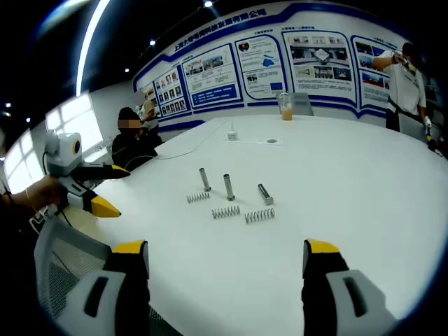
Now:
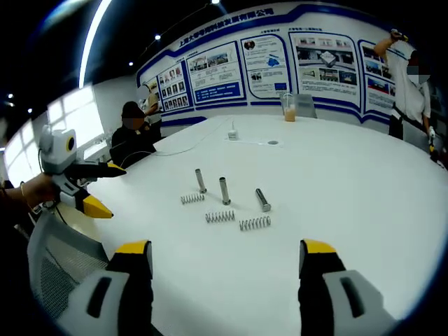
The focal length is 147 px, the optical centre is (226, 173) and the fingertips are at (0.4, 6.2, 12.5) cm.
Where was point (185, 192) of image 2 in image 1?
[191, 191]
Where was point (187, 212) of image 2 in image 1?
[192, 210]
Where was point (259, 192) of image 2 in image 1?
[261, 187]
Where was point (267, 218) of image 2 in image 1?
[271, 210]
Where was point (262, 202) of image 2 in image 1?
[265, 196]
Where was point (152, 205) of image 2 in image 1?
[157, 205]
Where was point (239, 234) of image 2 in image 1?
[244, 228]
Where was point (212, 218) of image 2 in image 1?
[218, 213]
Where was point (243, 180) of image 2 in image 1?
[245, 178]
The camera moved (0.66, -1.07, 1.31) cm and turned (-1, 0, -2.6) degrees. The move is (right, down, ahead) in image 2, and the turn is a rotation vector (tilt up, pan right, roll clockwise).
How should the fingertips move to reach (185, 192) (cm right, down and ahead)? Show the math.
Match in image 1: (191, 191)
Lens distortion: small
Without the rotation = (191, 191) rotated by (1, 0, 2.6) degrees = (190, 187)
Shift in x = 190 - 185 = 5 px, too small to triangulate
Depth ≈ 34.4 cm
Right of the camera ≈ -9.8 cm
Down from the camera ≈ 4.8 cm
From the fingertips = (right, down, depth) - fingertips = (-9.8, 4.8, 34.4) - (0.4, 6.2, 12.5) = (-10.2, -1.4, 21.9) cm
Would the fingertips close on that exact spot? no
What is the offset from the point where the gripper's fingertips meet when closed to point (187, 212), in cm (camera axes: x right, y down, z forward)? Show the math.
Match in image 1: (192, 210)
Lens distortion: small
Without the rotation = (192, 210) rotated by (1, 0, 2.6) degrees = (191, 206)
Shift in y = 206 - 212 = -6 px, too small to triangulate
Depth ≈ 28.3 cm
Right of the camera ≈ -7.8 cm
Down from the camera ≈ 8.0 cm
From the fingertips = (right, down, depth) - fingertips = (-7.8, 8.0, 28.3) - (0.4, 6.2, 12.5) = (-8.2, 1.8, 15.8) cm
Would the fingertips close on that exact spot? no
